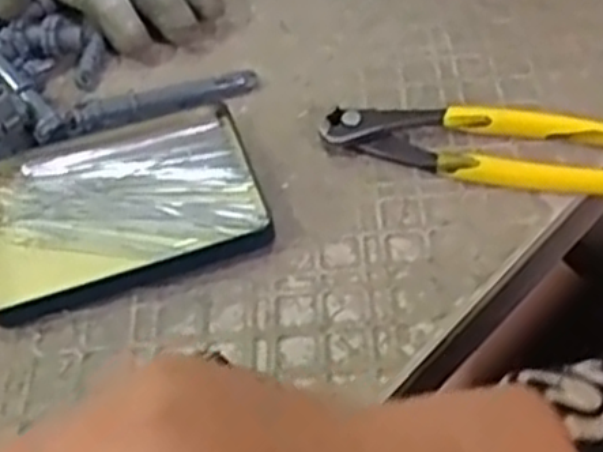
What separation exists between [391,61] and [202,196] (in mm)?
137

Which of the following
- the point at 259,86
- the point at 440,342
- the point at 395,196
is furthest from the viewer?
the point at 259,86

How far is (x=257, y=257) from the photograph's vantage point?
44.0cm

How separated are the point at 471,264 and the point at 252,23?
8.27 inches

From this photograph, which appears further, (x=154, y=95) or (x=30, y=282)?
(x=154, y=95)

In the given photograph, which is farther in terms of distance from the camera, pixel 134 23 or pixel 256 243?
pixel 134 23

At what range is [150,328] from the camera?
0.420 metres

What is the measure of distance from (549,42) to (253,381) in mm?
366

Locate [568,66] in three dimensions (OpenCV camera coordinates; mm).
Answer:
(145, -87, 512)

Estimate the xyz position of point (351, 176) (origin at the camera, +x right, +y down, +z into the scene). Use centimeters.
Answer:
(2.5, -2.4, 46.9)

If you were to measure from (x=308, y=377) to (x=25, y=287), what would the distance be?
13.5cm

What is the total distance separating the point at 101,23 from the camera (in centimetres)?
52.6

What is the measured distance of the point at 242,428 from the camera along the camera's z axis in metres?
0.200

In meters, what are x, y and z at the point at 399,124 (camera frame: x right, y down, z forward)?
(0.049, -0.050, 0.477)

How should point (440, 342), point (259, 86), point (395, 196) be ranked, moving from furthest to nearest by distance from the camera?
point (259, 86) → point (395, 196) → point (440, 342)

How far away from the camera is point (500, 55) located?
519mm

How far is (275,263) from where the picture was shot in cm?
43.7

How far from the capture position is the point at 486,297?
16.54 inches

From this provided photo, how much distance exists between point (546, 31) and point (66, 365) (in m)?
0.315

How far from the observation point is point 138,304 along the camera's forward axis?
1.405 feet

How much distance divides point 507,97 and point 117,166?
202 millimetres

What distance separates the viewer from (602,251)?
0.909 metres

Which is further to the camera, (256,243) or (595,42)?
(595,42)
